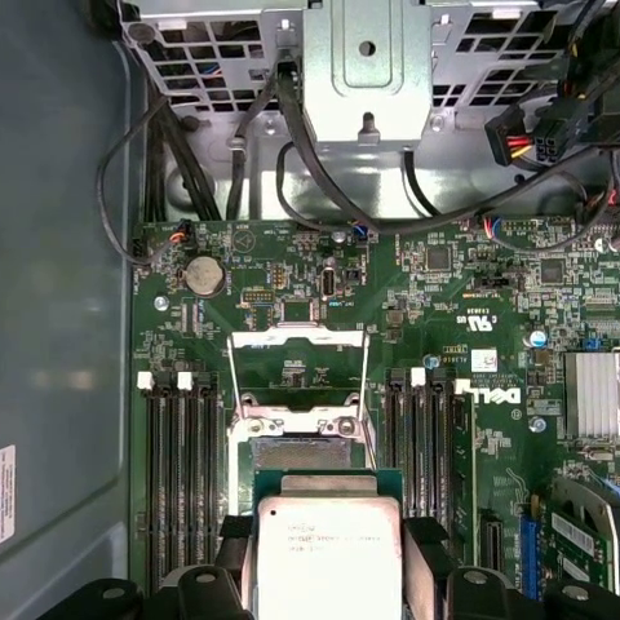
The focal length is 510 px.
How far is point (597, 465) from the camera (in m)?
0.257
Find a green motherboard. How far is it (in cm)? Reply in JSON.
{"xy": [470, 358], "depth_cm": 26.4}
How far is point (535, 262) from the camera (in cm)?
26.4
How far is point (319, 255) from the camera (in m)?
0.271
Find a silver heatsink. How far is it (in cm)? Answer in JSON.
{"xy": [616, 390], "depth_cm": 24.8}
